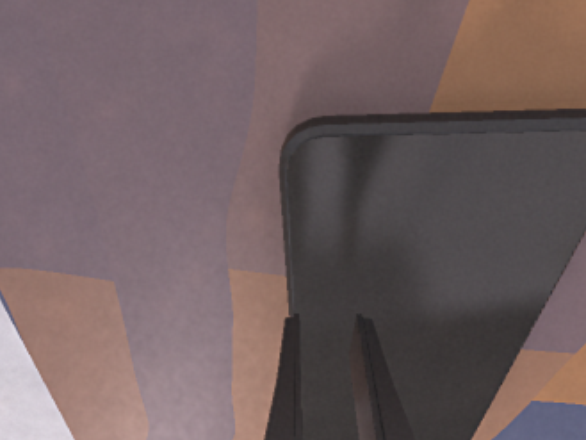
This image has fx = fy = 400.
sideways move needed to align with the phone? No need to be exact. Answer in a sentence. Seen from the wrist camera, the phone is offset from the fingertips by 0.03 m to the right.
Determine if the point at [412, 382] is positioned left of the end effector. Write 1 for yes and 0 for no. 0
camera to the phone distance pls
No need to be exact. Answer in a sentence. The image puts the phone at a depth of 0.10 m.
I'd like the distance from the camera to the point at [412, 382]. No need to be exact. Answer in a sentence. In this image, the depth of the point at [412, 382] is roughly 0.14 m.
